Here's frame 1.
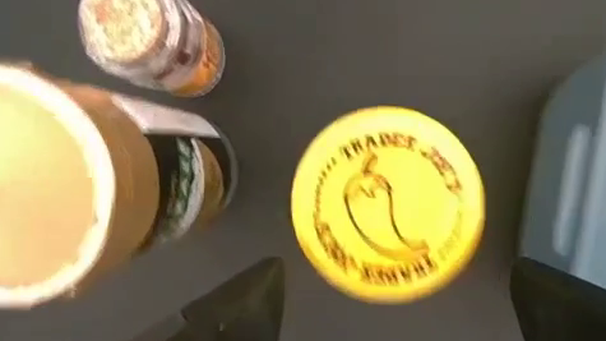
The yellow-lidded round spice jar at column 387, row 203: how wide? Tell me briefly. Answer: 4.9cm or so.
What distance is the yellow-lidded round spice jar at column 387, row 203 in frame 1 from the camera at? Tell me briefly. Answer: Close to 10.3cm.
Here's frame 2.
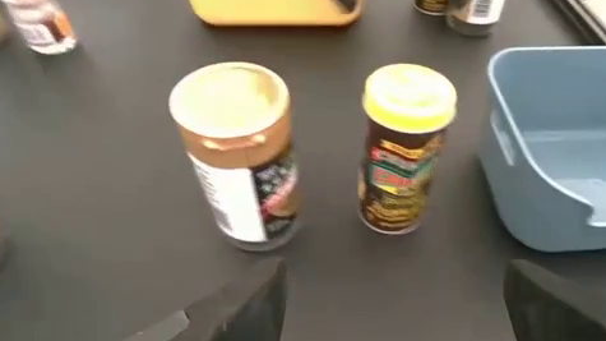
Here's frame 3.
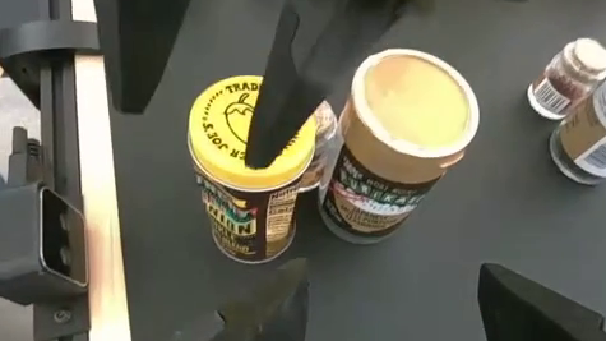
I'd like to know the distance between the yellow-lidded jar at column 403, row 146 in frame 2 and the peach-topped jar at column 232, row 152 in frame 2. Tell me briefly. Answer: Close to 9.1cm.
